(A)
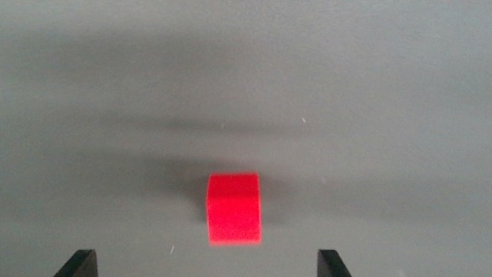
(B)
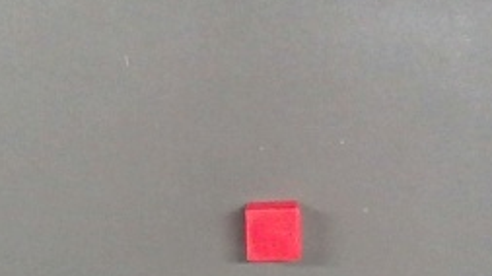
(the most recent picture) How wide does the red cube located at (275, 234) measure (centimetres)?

The red cube located at (275, 234) has a width of 4.1 centimetres.

